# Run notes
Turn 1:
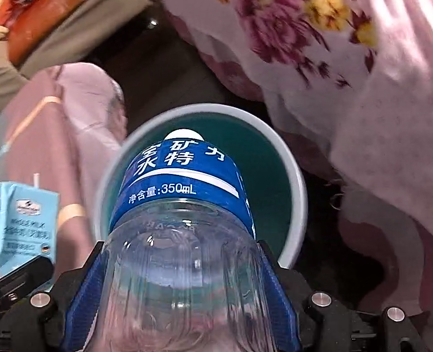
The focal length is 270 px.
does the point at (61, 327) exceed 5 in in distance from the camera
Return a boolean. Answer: false
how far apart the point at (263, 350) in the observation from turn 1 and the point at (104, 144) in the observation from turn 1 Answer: 18 in
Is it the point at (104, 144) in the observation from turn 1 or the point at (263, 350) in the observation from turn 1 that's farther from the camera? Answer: the point at (104, 144) in the observation from turn 1
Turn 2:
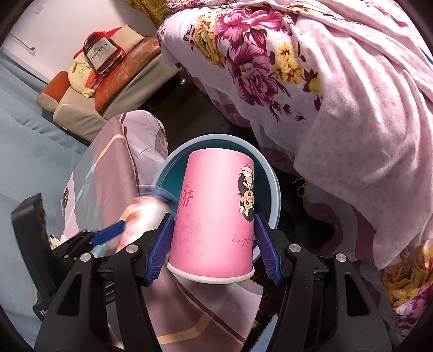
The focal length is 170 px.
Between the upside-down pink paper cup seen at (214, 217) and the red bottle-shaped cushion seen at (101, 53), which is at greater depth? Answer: the red bottle-shaped cushion
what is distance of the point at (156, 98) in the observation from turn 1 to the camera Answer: 39 in
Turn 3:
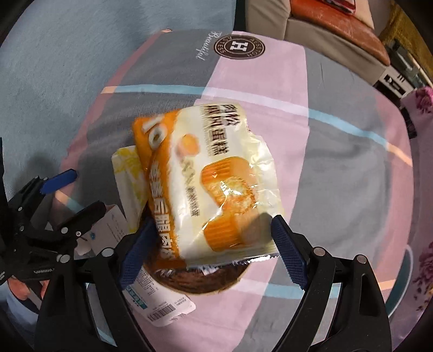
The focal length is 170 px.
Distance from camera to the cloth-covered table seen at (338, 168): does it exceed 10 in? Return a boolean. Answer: false
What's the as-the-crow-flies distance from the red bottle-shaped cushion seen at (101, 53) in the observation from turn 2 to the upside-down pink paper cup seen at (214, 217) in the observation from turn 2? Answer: 58 in
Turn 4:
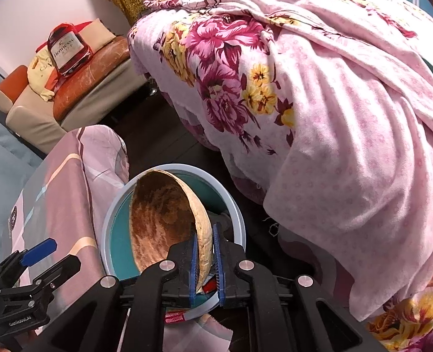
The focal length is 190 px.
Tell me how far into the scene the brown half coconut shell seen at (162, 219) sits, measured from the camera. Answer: 6 in
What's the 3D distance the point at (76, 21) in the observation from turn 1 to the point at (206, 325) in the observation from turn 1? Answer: 46 in
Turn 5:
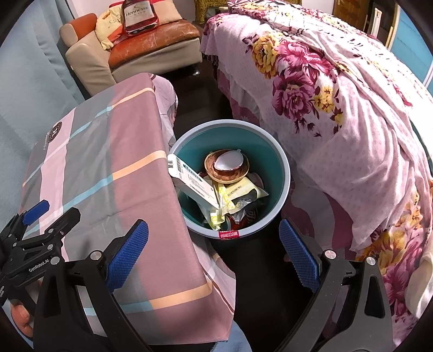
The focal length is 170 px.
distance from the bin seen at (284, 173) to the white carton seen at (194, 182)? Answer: 6 in
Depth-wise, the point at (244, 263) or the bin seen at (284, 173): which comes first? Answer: the bin seen at (284, 173)
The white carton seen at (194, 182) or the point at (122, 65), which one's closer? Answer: the white carton seen at (194, 182)
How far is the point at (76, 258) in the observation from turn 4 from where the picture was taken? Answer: 5 in
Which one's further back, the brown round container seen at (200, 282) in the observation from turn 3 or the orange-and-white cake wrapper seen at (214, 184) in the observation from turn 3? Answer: the brown round container
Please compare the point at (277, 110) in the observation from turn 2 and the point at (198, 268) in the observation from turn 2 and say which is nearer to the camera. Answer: the point at (198, 268) in the observation from turn 2
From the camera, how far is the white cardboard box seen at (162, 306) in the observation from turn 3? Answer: 5 in
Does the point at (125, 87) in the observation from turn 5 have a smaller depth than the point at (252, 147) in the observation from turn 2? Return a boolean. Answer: false
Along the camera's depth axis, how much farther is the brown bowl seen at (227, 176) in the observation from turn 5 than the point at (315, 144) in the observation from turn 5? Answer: 4 in
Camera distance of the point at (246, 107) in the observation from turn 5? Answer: 21 in
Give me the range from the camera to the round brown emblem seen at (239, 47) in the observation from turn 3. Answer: 8 in
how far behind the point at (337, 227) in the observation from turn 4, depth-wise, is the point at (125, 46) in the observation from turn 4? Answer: 27 in
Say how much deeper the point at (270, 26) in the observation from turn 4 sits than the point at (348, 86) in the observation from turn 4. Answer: 2 in
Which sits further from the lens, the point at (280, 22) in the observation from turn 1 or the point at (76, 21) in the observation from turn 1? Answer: the point at (76, 21) in the observation from turn 1
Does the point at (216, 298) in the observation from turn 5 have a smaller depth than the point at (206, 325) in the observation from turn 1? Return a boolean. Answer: false
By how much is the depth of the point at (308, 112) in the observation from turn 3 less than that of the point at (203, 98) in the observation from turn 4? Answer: 4 in
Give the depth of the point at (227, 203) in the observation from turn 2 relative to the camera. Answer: 4 in
